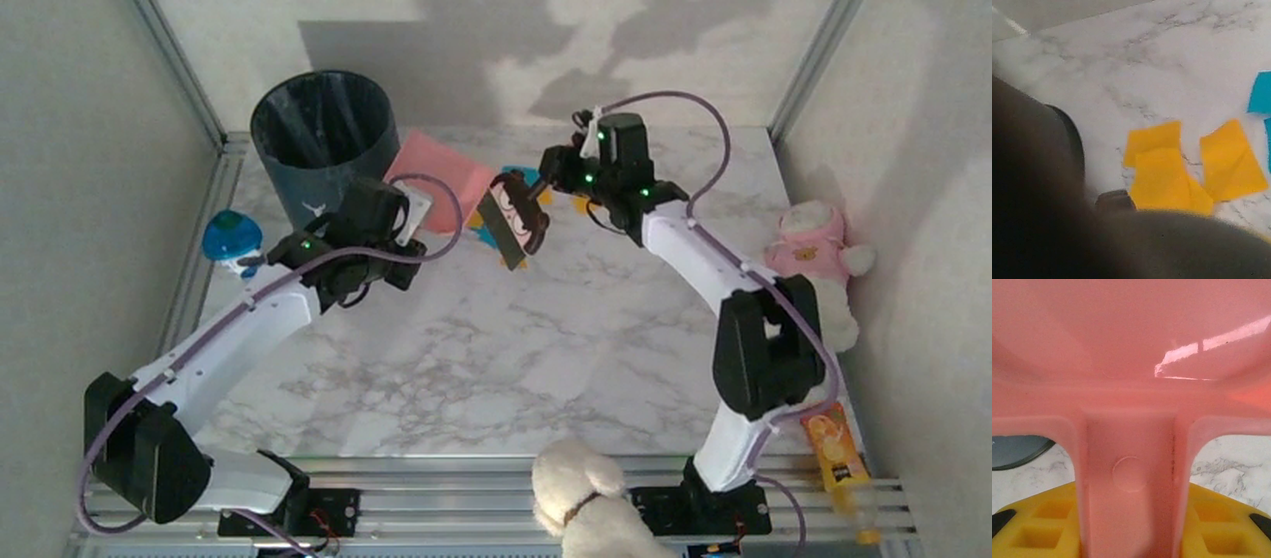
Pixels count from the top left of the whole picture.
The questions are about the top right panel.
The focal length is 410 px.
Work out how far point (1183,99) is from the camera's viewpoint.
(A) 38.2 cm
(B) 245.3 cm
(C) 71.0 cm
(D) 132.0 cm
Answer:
A
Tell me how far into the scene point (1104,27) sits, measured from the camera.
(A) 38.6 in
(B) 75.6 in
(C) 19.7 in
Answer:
C
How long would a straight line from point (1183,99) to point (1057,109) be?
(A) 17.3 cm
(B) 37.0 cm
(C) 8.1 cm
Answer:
A
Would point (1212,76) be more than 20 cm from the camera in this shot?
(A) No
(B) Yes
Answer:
B
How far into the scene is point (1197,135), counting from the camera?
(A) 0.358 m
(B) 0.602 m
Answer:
A
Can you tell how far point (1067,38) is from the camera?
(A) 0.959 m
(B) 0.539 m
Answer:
B
